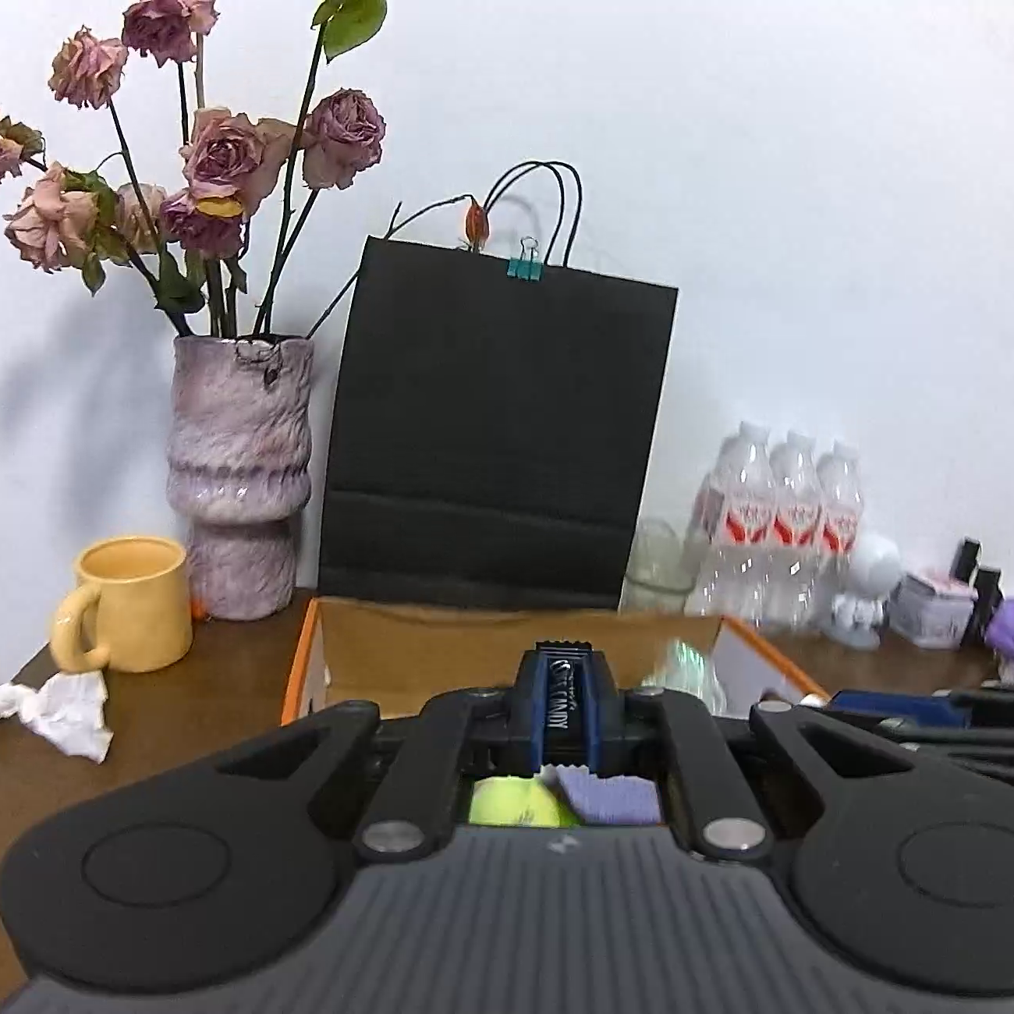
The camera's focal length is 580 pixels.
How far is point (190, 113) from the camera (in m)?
0.387
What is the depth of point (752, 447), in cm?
57.5
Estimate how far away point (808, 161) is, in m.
0.525
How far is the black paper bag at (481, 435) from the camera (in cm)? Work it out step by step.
True span ≈ 25.0 cm
Endpoints: (334, 412), (646, 461)
Apparent span = √((646 - 334)² + (461 - 412)²) = 316 px
Distance = focal length · true span / apparent span = 580 · 25.0 / 316 = 45.9 cm
